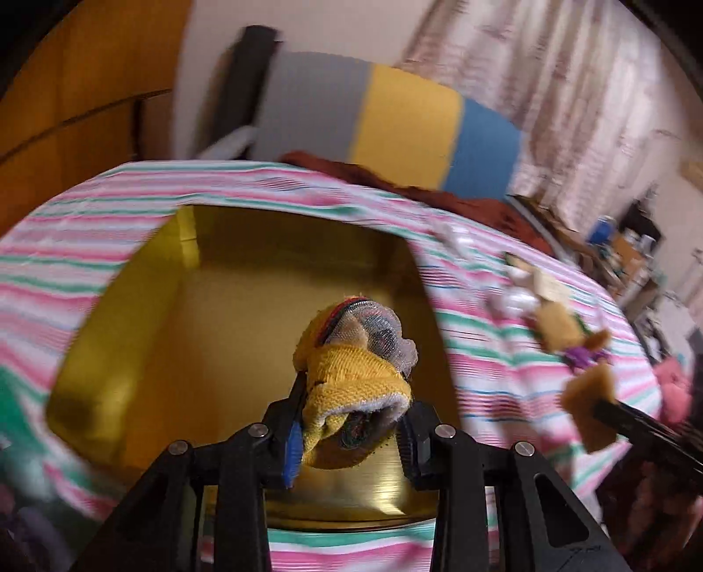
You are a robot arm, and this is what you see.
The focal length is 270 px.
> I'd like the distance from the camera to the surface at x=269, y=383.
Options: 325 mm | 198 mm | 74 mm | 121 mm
198 mm
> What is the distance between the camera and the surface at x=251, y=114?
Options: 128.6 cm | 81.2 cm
81.2 cm
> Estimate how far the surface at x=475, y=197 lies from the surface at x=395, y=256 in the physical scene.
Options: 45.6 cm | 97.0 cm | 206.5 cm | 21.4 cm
97.0 cm
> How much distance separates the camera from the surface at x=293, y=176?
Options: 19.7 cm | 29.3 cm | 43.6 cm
43.6 cm
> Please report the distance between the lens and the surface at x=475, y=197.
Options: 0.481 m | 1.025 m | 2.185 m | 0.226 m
1.025 m
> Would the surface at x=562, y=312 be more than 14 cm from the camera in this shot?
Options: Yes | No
Yes
